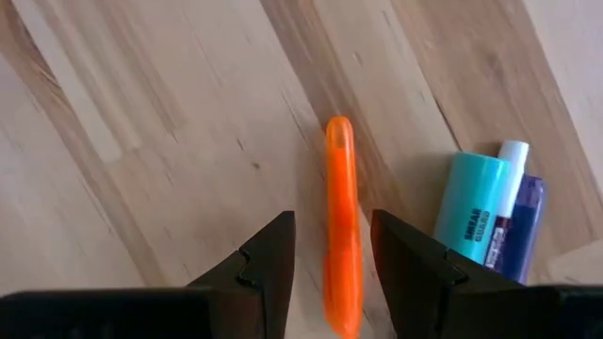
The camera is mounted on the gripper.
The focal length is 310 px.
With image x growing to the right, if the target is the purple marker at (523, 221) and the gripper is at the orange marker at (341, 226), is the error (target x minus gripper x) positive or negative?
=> Positive.
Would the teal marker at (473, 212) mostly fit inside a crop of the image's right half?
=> Yes.
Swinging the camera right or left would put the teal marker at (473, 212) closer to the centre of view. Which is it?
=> Right.
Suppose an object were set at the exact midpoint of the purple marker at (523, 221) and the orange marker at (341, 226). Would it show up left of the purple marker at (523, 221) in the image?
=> Yes.
